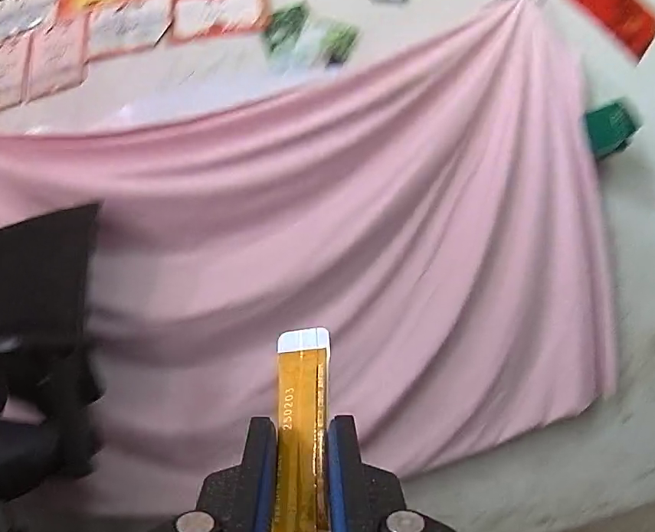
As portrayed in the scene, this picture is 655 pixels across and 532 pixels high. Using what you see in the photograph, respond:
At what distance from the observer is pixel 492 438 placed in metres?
1.034

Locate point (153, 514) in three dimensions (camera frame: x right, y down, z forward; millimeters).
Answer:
(-423, 603, 979)

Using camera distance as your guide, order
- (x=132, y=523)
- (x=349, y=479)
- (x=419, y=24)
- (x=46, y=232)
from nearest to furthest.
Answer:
(x=349, y=479) < (x=46, y=232) < (x=132, y=523) < (x=419, y=24)

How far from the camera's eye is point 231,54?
3.778 feet

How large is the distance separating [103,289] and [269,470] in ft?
3.527

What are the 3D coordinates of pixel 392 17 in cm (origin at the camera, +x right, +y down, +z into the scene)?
(18.7, -69.1, 117.1)

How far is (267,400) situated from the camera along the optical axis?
3.356 feet

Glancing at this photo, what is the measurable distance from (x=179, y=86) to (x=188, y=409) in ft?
2.708

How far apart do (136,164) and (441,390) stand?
894 mm

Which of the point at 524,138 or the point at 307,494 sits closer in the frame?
the point at 307,494

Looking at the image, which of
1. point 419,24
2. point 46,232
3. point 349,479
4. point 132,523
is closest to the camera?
point 349,479

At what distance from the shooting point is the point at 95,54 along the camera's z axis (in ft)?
3.760

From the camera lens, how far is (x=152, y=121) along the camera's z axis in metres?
1.127

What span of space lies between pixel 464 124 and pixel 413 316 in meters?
0.493

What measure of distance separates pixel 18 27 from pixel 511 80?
150.1cm

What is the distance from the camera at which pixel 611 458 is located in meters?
1.093

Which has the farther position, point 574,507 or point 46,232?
point 574,507

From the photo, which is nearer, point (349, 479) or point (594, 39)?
point (349, 479)

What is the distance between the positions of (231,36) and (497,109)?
28.39 inches

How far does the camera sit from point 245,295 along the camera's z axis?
1040mm

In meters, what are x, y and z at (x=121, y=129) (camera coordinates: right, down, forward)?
(-0.504, -0.351, 1.060)

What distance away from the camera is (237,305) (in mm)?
1035

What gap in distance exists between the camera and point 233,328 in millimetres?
1037
